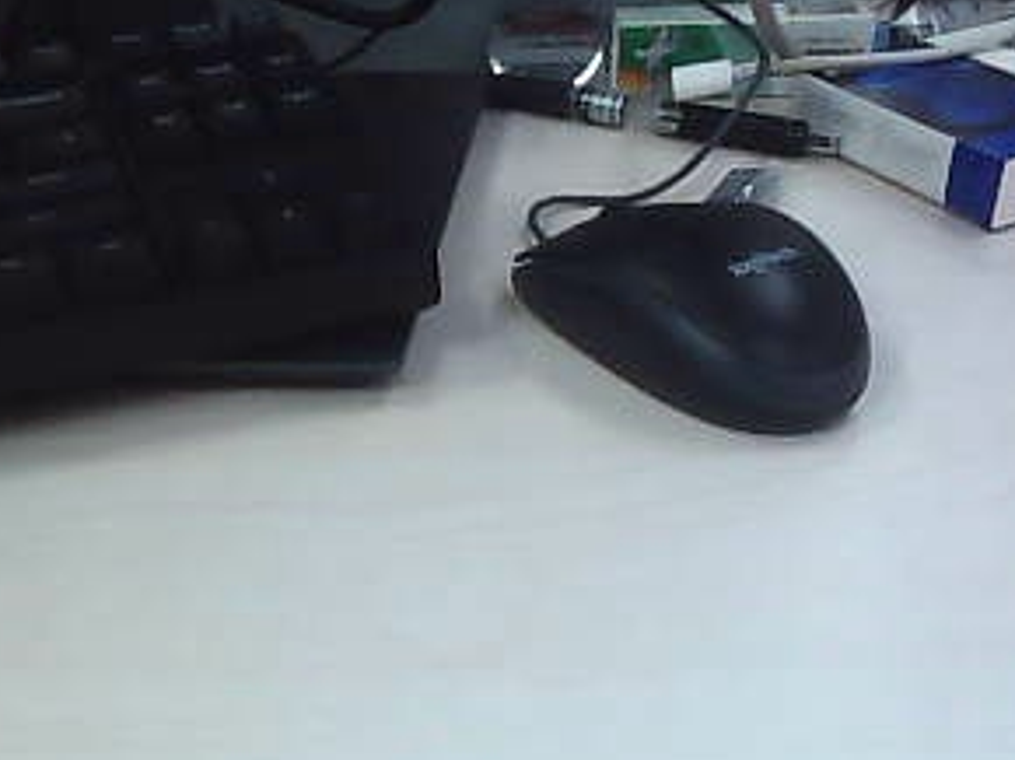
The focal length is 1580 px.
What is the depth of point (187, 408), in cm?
41.3
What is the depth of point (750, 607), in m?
0.340
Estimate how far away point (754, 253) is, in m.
0.397
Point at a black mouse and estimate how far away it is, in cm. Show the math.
Position in the image: (722, 306)
Edge pixels: (544, 318), (862, 318)
Apparent span = 862 − 544 = 318 px
Actual span ≈ 8.5 cm
Depth = focal length × actual span ÷ apparent span = 1580 × 8.5 ÷ 318 = 42.2 cm
